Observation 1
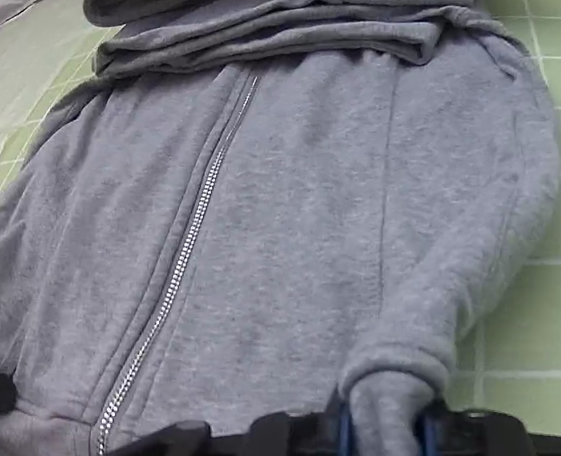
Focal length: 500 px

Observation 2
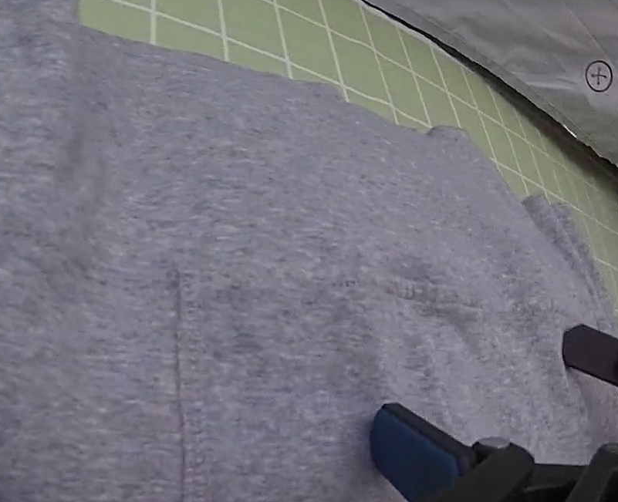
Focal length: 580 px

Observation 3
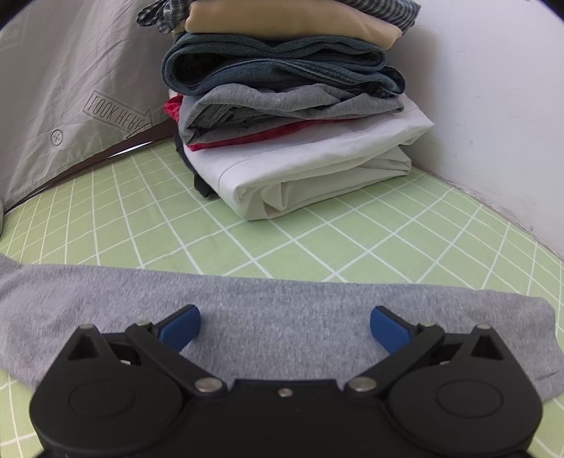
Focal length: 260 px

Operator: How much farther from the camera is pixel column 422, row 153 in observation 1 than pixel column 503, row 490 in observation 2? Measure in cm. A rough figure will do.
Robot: 13 cm
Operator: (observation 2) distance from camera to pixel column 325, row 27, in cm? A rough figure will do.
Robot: 34 cm
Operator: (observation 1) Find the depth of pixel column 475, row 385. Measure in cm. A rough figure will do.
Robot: 15 cm
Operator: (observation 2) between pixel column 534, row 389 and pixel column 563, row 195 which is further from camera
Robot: pixel column 563, row 195
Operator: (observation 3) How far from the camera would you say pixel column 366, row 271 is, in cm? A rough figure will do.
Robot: 19 cm
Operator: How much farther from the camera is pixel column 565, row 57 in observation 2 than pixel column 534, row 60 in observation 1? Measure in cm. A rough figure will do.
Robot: 21 cm
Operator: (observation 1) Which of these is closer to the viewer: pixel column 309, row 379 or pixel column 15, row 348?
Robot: pixel column 309, row 379
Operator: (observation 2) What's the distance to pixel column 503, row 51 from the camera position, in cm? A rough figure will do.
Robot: 45 cm
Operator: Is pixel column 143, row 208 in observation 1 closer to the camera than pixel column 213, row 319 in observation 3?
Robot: nope
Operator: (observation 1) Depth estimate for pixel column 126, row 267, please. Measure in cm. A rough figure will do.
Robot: 22 cm
